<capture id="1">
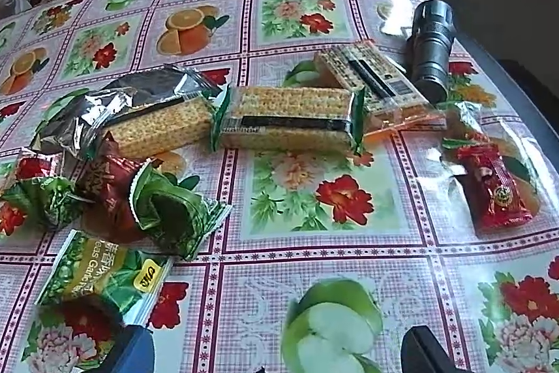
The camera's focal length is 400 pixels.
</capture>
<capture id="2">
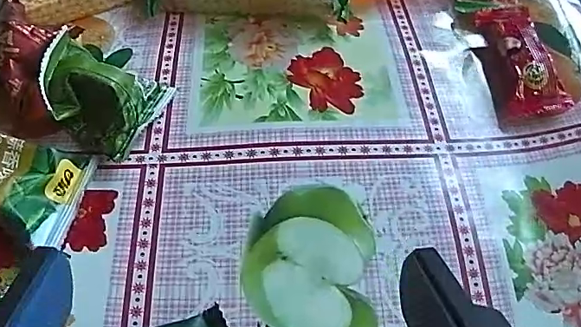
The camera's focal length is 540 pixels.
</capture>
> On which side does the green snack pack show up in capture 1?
Left
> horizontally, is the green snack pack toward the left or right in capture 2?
Left
